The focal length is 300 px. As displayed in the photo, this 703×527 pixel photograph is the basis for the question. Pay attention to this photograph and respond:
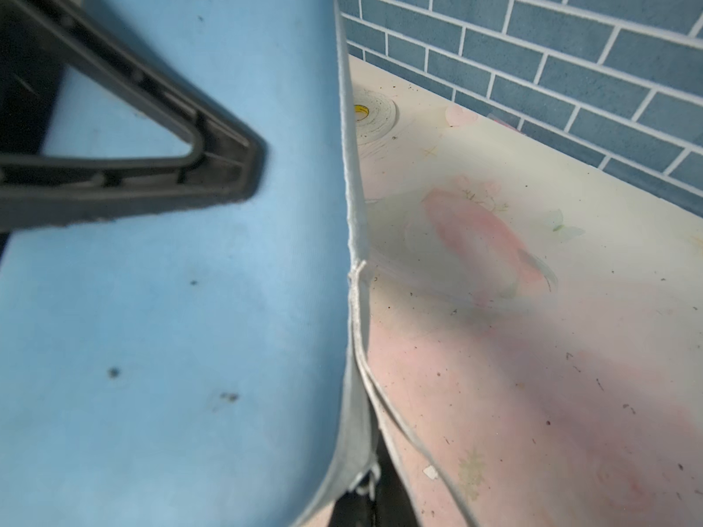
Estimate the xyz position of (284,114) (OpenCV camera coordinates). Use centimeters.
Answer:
(-2.0, -4.2, 9.2)

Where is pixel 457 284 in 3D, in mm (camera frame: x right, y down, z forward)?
(118, 22, 322)

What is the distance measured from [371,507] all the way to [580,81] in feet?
1.651

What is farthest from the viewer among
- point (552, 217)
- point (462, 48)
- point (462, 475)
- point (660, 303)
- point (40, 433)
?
point (462, 48)

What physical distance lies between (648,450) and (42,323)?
0.371 metres

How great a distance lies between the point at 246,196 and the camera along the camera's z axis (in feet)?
0.271

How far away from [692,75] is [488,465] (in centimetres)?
42.1

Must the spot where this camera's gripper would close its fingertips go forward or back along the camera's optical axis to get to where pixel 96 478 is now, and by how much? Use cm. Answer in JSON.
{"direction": "back", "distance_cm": 3.4}

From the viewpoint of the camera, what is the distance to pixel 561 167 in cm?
39.7

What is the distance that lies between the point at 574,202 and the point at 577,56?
0.166 metres

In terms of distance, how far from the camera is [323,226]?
0.267 feet

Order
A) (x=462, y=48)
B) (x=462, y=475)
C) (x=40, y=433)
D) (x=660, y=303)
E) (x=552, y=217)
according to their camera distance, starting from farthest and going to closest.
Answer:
(x=462, y=48) → (x=552, y=217) → (x=660, y=303) → (x=462, y=475) → (x=40, y=433)

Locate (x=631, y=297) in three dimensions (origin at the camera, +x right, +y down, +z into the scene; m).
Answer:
(0.291, 0.032, 0.293)

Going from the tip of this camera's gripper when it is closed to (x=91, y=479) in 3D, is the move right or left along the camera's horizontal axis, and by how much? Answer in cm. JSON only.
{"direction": "left", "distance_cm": 5.6}

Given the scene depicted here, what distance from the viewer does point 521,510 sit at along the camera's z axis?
21.5 centimetres

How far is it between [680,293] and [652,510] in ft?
0.663

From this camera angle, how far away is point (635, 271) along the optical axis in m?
0.307

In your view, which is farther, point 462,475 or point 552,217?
point 552,217

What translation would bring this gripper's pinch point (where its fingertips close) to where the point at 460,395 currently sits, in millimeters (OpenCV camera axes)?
(95, 59, 170)

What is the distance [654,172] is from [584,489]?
1.219 ft

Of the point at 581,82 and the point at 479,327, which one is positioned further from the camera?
the point at 581,82

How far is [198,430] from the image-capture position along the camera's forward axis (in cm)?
6.3

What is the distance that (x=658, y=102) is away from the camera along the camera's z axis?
32.8 cm

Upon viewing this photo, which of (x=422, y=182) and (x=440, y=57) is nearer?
(x=422, y=182)

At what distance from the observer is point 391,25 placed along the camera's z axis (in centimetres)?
52.6

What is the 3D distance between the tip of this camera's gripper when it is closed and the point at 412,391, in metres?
0.193

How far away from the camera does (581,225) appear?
1.132ft
